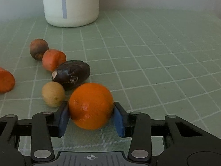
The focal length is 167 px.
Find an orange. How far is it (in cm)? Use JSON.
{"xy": [90, 105], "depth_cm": 12.2}
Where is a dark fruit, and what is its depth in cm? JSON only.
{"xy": [73, 74], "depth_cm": 17.5}
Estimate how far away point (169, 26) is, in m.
0.349
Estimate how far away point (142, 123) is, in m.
0.088
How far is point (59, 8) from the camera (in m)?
0.317
